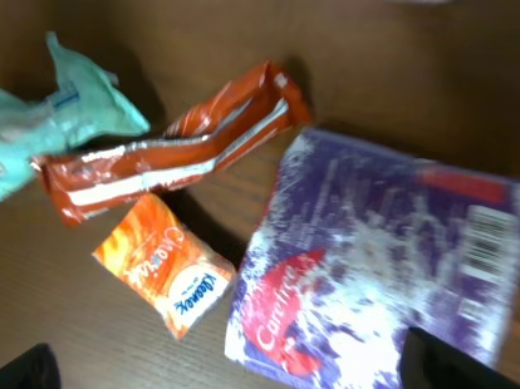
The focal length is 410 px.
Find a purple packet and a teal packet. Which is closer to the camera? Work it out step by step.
Purple packet: at (388, 249), depth ≈ 18.3 cm
Teal packet: at (11, 129), depth ≈ 24.7 cm
Depths: 18.3 < 24.7
Answer: purple packet
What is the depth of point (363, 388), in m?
0.181
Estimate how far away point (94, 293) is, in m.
0.268
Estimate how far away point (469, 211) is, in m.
0.183
